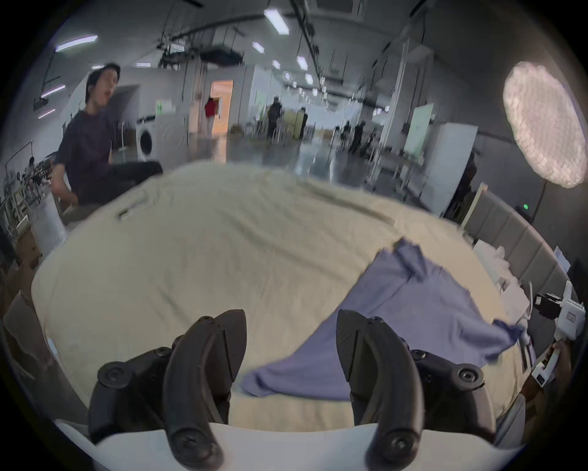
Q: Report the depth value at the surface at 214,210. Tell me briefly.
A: Along the camera's viewing axis, the surface at 214,210 is 48.5 cm out.
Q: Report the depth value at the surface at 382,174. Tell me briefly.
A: Along the camera's viewing axis, the surface at 382,174 is 427.9 cm out.
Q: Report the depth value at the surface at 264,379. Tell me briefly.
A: Along the camera's viewing axis, the surface at 264,379 is 18.2 cm out.
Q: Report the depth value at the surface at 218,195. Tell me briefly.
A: Along the camera's viewing axis, the surface at 218,195 is 57.2 cm out.
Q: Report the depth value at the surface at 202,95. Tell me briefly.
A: Along the camera's viewing axis, the surface at 202,95 is 493.5 cm out.
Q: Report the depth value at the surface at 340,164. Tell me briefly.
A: Along the camera's viewing axis, the surface at 340,164 is 397.1 cm out.
